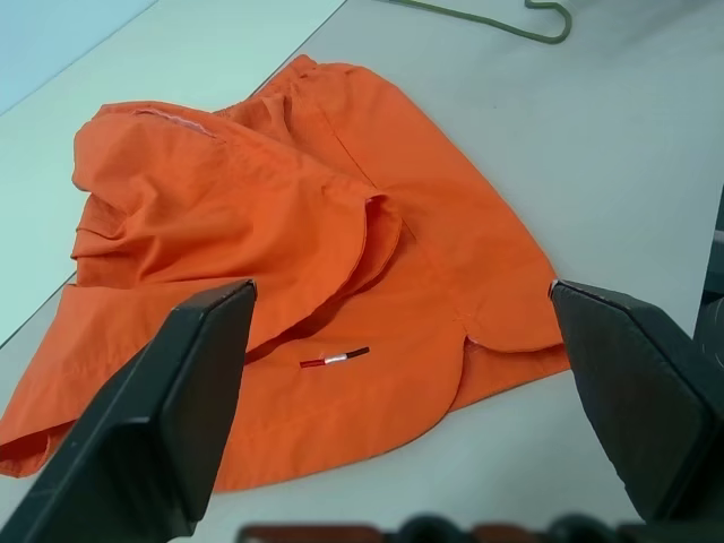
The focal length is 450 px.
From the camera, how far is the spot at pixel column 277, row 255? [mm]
Approx. 285 millimeters
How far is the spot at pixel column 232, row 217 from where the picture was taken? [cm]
Approx. 31 centimeters
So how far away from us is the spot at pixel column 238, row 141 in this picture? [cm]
Approx. 33 centimeters
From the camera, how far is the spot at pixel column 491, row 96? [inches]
Approx. 14 inches
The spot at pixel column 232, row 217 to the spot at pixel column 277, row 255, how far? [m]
Approx. 0.05 meters
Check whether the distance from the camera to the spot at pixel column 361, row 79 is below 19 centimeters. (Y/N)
N
